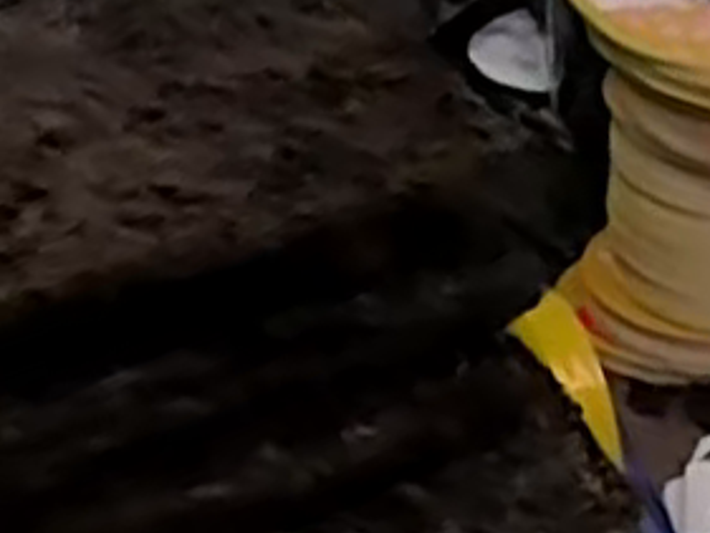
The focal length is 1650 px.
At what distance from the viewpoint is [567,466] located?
1.595 ft

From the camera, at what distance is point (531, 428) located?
0.497 metres

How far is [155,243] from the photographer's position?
427 millimetres

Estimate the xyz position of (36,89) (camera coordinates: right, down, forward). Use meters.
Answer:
(-0.091, -0.051, 0.505)

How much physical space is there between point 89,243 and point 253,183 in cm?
4.7

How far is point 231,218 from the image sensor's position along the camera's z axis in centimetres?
43.3

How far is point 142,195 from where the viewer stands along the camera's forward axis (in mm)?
447

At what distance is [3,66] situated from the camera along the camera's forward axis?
51.9 centimetres

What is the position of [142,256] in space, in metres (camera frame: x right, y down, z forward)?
(-0.052, -0.002, 0.423)

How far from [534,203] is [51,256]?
51.7 cm

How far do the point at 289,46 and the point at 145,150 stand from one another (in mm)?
65

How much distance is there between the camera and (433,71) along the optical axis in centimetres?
49.3

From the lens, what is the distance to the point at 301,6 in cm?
52.9

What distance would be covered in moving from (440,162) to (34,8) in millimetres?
172

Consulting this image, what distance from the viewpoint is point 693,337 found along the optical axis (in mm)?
773

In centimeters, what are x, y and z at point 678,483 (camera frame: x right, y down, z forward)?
(14.1, 9.5, 71.2)
